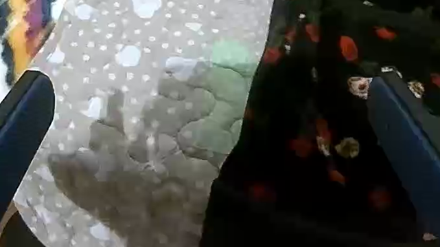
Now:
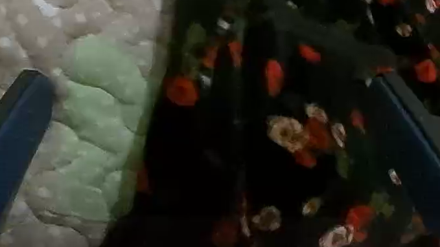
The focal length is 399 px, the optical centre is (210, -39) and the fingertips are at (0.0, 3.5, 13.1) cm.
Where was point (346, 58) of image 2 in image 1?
[421, 34]
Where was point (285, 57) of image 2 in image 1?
[358, 35]
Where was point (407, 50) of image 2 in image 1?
out of view
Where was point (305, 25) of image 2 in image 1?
[378, 13]
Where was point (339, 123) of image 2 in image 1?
[416, 81]
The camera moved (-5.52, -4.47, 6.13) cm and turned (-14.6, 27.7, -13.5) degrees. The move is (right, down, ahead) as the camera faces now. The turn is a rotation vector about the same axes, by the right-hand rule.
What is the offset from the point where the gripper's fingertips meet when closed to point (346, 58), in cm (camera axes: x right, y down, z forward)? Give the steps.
In image 1: (421, 34)
Lens distortion: too large to triangulate
Depth by eye: about 16.9 cm
Right of the camera: about 6.1 cm
Down from the camera: about 4.4 cm
From the fingertips = (right, down, depth) - fingertips = (6.1, 4.4, 16.9) - (0.0, 3.5, 13.1) = (6.1, 0.9, 3.8) cm
Is that point where the fingertips would close? no
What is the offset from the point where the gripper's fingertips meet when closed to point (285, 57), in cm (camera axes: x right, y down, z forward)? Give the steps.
In image 1: (358, 35)
Lens distortion: large, but it has little effect on this depth
Corrected for the turn = (358, 35) rotated by (14.6, -27.7, 13.5) degrees = (150, -62)
Shift in x = 150 - 285 = -135 px
Pixels from centre = 150 - 210 = -60 px
Depth = (focal length * move right - pixels from centre * move ahead) / shift = (399 * (-5.52) - (-60) * 6.13) / (-135) = (-2202.48 - (-367.8)) / (-135) = -1834.68 / (-135) = 13.6 cm
Right of the camera = (x - centre x) * depth / focal length = (285 - 210) * 13.6 / 399 = 2.6 cm
Down from the camera = (y - centre y) * depth / focal length = (57 - (-39)) * 13.6 / 399 = 3.3 cm
From the fingertips = (right, down, depth) - fingertips = (2.6, 3.3, 13.6) - (0.0, 3.5, 13.1) = (2.6, -0.2, 0.5) cm
Is that point where the fingertips would close? maybe
